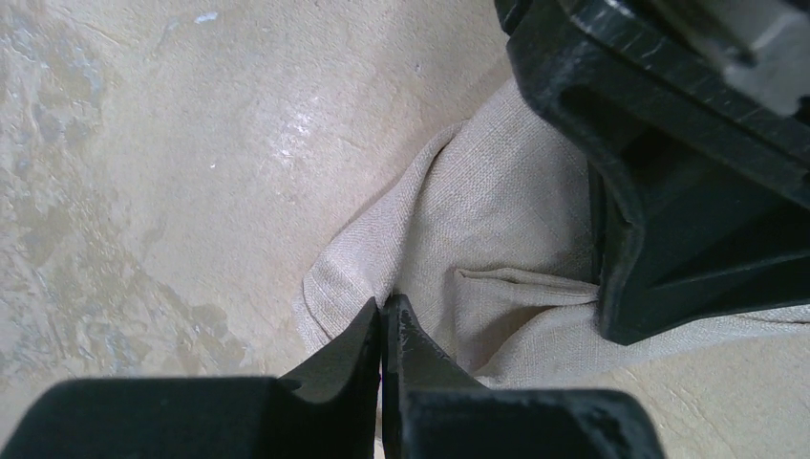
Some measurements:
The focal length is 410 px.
- end effector to the cloth at (x=471, y=239) axial: 0.02 m.
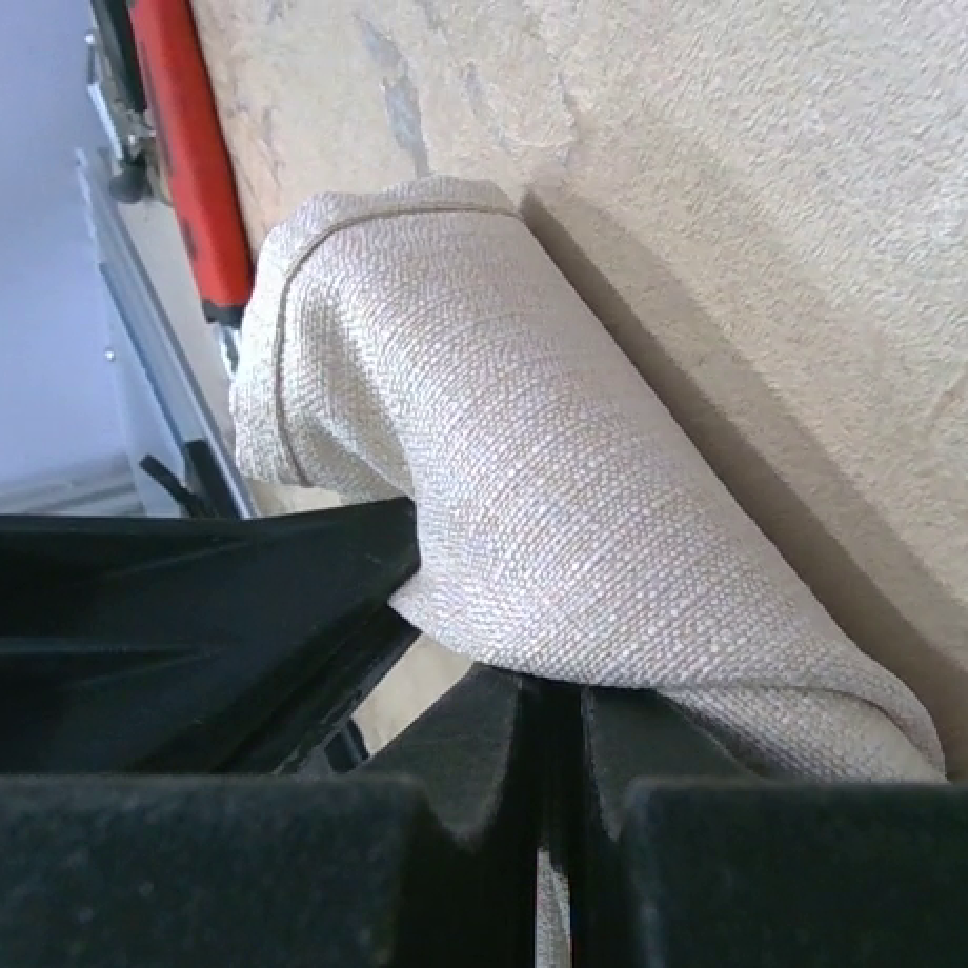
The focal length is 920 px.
- end effector to the red handle at (x=177, y=85) axial: 0.21 m.
